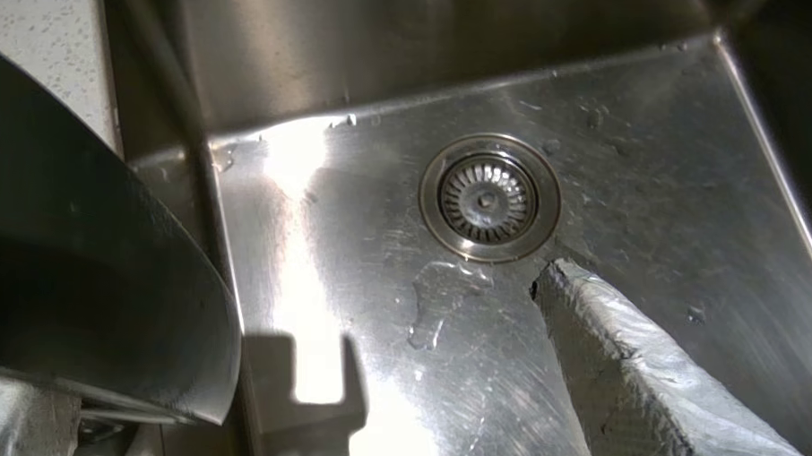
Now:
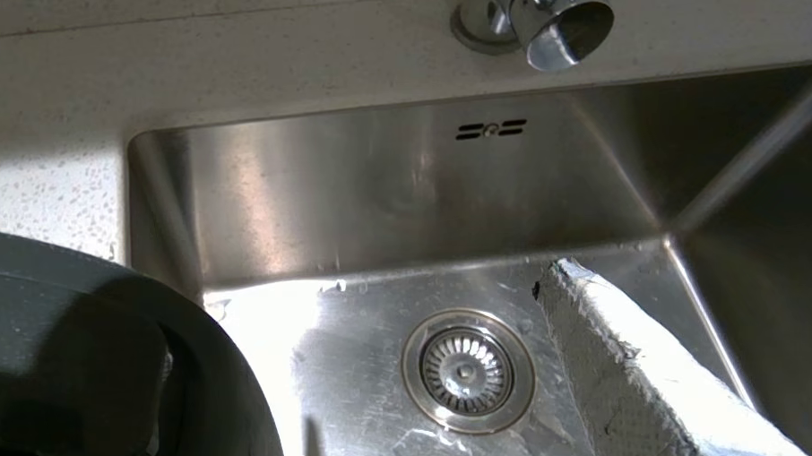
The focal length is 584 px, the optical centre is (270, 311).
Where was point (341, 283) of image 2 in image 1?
[352, 117]
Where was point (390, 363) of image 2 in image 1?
[407, 197]
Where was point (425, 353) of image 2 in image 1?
[443, 184]
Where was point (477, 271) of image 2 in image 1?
[499, 91]
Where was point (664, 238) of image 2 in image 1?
[714, 33]
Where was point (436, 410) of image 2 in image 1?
[456, 242]
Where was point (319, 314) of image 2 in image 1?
[330, 152]
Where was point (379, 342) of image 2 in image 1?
[395, 176]
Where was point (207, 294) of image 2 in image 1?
[212, 140]
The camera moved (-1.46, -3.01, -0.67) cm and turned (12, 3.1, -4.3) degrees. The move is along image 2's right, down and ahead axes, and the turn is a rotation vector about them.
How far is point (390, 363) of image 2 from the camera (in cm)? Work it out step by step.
Match in image 1: (407, 197)
Lens distortion: small
Without the rotation = (407, 197) rotated by (-12, -3.1, 4.3) degrees = (375, 330)
Shift in y = 330 − 363 = -33 px
Pixels from centre = 330 − 311 = 19 px
Depth = (focal length × move down − pixels from centre × move ahead) / shift = (584 × (-3.01) − 19 × (-0.67)) / (-33) = (-1757.84 − (-12.73)) / (-33) = -1745.11 / (-33) = 52.9 cm
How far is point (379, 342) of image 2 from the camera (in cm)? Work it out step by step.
Match in image 1: (395, 176)
Lens distortion: small
Without the rotation = (395, 176) rotated by (-12, -3.1, 4.3) degrees = (365, 309)
Shift in y = 309 − 342 = -33 px
Pixels from centre = 309 − 311 = -2 px
Depth = (focal length × move down − pixels from centre × move ahead) / shift = (584 × (-3.01) − (-2) × (-0.67)) / (-33) = (-1757.84 − 1.34) / (-33) = -1759.18 / (-33) = 53.3 cm
